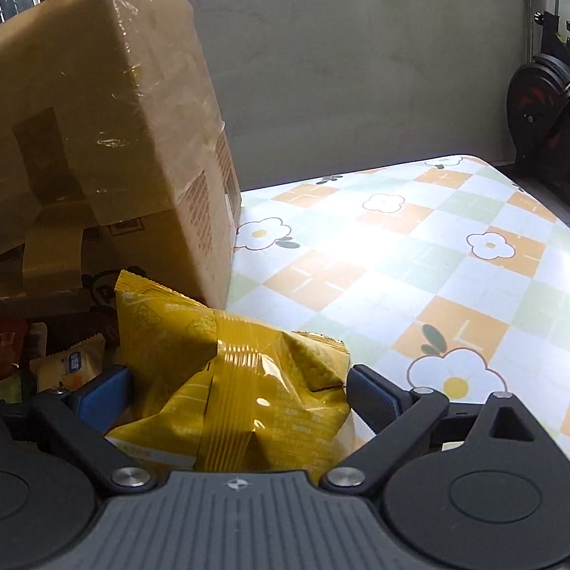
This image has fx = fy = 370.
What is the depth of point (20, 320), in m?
0.238
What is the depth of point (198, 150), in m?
0.222
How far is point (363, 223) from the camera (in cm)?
30.5
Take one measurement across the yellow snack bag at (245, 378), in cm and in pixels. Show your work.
True size ≈ 7.2 cm
Opposite edges: (132, 372), (343, 384)
Apparent size = √((343 - 132)² + (384 - 372)²) = 211 px
